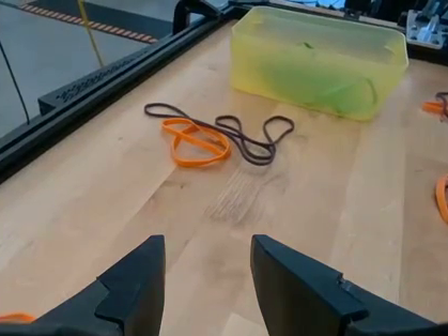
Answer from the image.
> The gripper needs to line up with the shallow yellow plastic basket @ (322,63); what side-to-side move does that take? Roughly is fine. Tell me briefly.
Looks like 143 millimetres right.
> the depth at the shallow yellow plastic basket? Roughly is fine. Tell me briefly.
365 millimetres from the camera.
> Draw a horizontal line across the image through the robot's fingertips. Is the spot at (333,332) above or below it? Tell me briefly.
In the image, the spot at (333,332) is below the robot's fingertips.
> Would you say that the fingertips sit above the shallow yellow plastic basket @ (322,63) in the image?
No.
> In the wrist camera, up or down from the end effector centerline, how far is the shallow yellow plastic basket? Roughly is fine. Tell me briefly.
I'd say 63 millimetres up.
